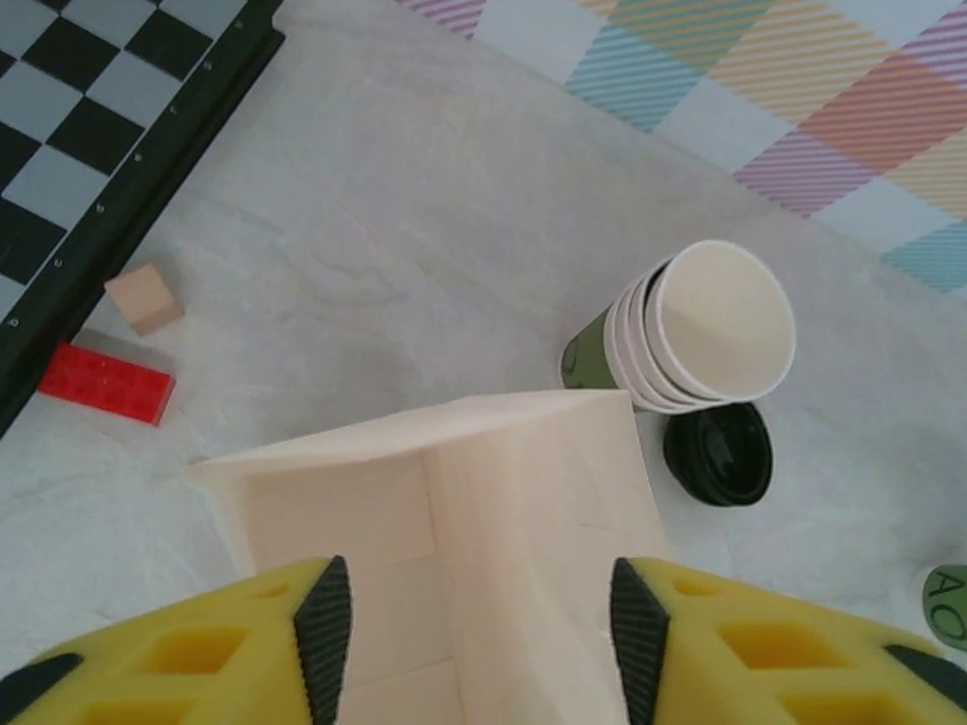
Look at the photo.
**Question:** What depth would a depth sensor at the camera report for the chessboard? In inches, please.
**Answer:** 13.8in, roughly.

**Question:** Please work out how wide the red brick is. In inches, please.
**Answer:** It's about 1.2in across.

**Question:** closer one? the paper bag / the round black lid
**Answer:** It's the paper bag.

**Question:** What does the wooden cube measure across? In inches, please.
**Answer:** Close to 1.2in.

